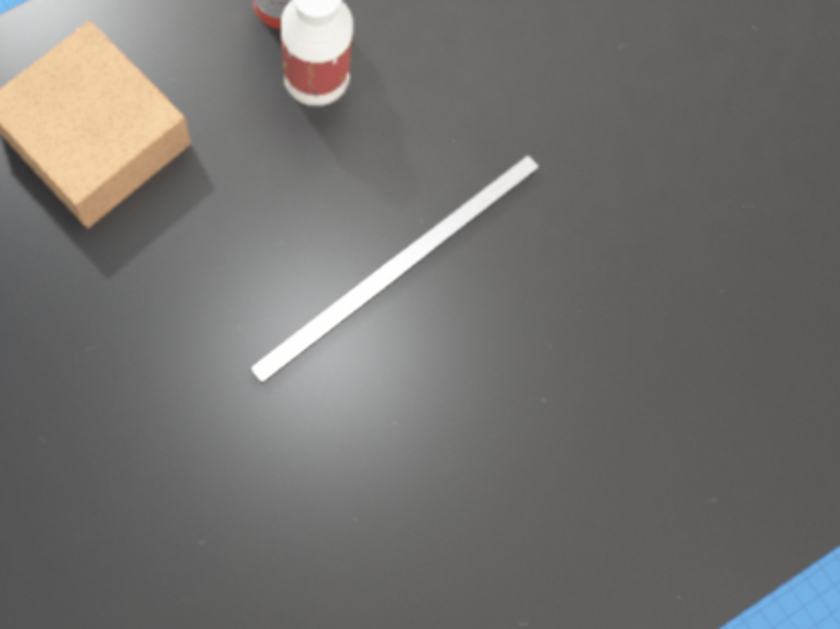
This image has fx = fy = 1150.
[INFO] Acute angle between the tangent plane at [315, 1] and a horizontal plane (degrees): 0
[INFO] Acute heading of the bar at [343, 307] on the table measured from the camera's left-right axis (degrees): 40
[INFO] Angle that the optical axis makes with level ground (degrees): 73
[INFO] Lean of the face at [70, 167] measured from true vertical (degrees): 90
